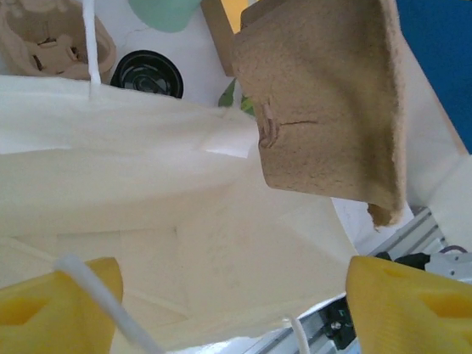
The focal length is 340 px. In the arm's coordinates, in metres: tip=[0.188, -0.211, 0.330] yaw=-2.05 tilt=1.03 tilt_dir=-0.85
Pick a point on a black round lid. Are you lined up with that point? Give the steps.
Black round lid: pixel (147, 71)
Spot straight below the gripper: (72, 308)
Offset right in the image ≈ 0.033 m
Offset up in the image ≈ 0.286 m
Image right, in the arm's axes = (cos(yaw), sin(yaw)) = (cos(-2.05), sin(-2.05)) = (-0.461, -0.887)
Image up, in the arm's axes = (-sin(yaw), cos(yaw)) = (0.887, -0.461)
Move = offset right · image right + offset up · image up = 0.033 · (-0.461, -0.887) + 0.286 · (0.887, -0.461) = (0.238, -0.161) m
Goal = tip + move = (0.188, -0.211) + (0.238, -0.161) = (0.426, -0.372) m
Length of the move = √(0.238² + (-0.161)²) = 0.287 m
Lined up (within 0.02 m)? 0.287 ≥ 0.02, so no
